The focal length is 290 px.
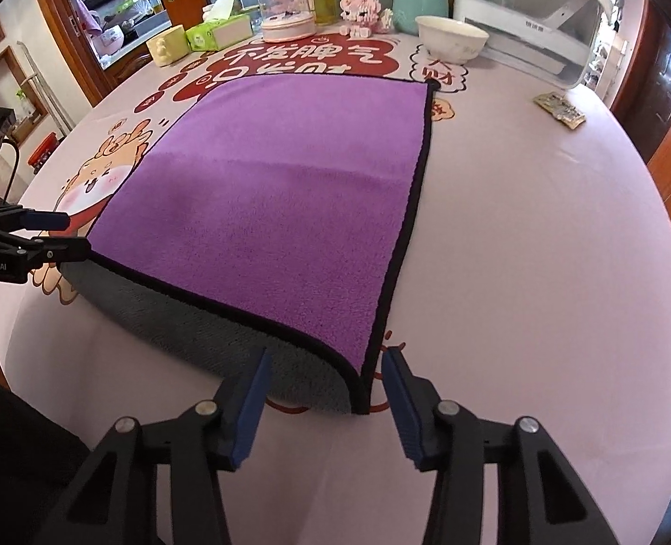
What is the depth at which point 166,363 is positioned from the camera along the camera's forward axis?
154 millimetres

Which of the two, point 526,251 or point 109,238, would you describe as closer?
point 526,251

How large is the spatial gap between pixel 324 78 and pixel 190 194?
21.5 cm

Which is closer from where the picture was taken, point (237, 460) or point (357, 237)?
point (237, 460)

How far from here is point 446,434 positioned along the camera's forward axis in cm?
6.8

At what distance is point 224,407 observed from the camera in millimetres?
76

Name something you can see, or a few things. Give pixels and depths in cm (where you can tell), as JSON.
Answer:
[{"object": "pink tablecloth", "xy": [535, 260], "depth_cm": 17.0}, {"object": "glass dome", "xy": [284, 6]}, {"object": "tissue box", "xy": [217, 32]}, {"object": "white bowl", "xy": [451, 42]}, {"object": "plastic container", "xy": [535, 23]}, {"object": "yellow mug", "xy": [164, 48]}]

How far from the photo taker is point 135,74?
473 mm

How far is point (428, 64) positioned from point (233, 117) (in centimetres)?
28.6

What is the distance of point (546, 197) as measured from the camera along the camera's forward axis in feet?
0.642

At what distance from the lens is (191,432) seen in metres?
0.062

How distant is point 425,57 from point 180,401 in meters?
0.509

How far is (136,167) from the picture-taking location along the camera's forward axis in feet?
0.819

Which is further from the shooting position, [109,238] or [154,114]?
[154,114]

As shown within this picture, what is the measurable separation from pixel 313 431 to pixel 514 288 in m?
0.153

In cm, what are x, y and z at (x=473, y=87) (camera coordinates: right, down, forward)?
(18.5, -24.5, 28.5)

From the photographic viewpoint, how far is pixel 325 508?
0.114m

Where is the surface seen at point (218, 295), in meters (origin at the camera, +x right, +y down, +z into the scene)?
(-0.074, 0.015, 0.169)
